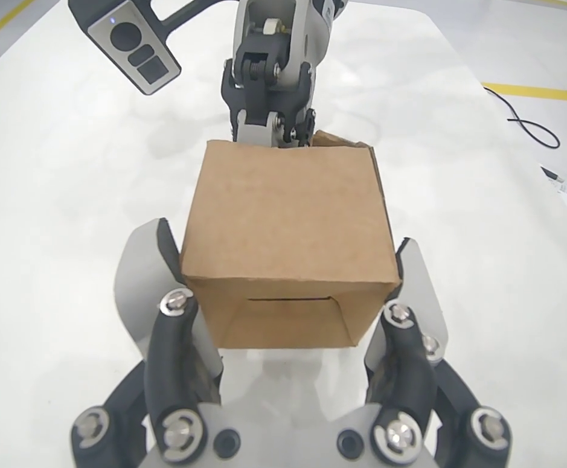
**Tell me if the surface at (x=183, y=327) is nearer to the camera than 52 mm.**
no

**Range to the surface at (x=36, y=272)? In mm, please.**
approx. 183 mm

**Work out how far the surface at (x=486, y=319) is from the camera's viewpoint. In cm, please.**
approx. 17.9 cm

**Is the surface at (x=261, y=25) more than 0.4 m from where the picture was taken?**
no

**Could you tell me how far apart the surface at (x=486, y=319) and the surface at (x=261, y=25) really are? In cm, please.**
approx. 22.6 cm

